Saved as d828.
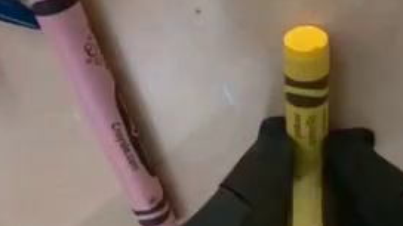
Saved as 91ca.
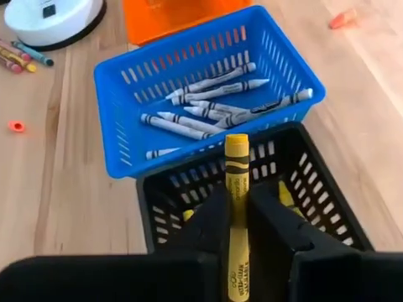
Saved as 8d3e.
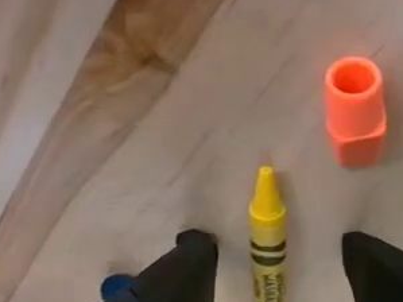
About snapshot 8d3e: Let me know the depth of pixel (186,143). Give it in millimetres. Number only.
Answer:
82
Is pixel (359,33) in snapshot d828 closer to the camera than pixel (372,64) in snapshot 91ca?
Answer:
yes
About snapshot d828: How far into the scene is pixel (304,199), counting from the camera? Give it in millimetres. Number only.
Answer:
95
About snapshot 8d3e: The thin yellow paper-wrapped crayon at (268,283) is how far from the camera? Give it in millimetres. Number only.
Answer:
97
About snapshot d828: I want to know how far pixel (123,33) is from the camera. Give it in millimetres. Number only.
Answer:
83
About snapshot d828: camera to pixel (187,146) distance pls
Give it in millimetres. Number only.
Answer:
100
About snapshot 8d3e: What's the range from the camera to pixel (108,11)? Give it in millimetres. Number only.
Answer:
70
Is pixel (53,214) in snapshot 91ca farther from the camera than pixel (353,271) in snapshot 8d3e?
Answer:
yes
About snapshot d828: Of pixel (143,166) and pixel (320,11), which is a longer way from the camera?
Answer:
pixel (143,166)
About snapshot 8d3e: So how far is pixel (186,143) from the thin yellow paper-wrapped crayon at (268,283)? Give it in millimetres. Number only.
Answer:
39
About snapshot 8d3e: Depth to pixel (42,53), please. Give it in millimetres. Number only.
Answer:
76
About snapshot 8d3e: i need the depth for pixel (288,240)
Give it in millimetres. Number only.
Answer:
93
